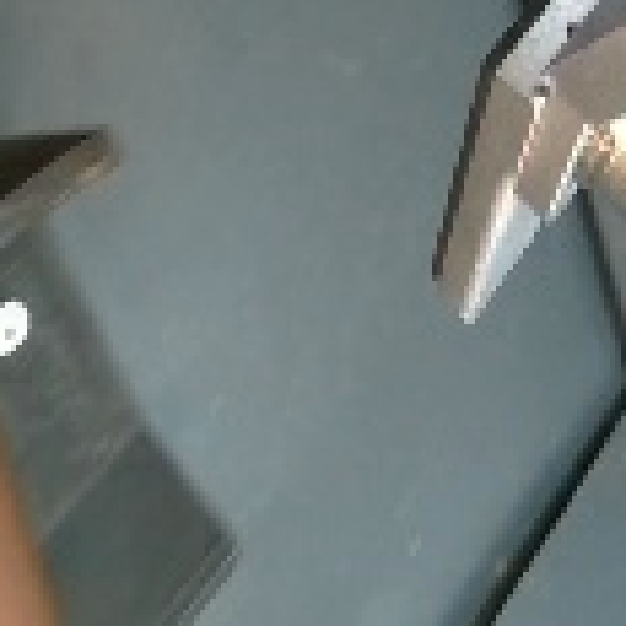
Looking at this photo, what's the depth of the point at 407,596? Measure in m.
The camera is 0.335m from the point at 407,596.
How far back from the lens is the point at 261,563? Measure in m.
0.291m.
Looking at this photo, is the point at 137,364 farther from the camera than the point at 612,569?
no
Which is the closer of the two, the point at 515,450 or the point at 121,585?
The point at 121,585 is closer to the camera.
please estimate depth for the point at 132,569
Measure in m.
0.233m, roughly.
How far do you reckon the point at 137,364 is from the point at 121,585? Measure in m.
Somewhere around 0.050m.
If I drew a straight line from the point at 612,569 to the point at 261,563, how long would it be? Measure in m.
My estimate is 0.161m.
